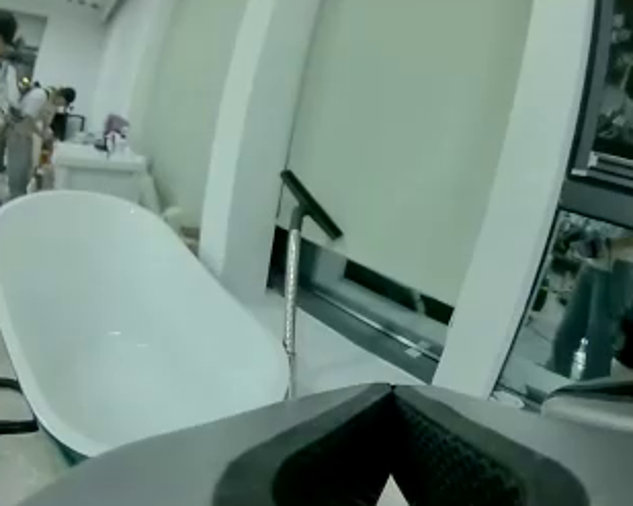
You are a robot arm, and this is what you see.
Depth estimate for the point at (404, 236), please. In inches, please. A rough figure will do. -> Roughly 30 inches
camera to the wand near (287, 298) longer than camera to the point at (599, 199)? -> Yes
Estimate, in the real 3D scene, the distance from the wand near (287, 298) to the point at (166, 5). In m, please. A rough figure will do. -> Roughly 2.65 meters
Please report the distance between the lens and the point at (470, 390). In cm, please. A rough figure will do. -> Roughly 45 centimeters
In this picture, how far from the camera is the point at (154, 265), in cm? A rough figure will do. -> Roughly 121 centimeters
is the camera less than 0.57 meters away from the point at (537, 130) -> Yes
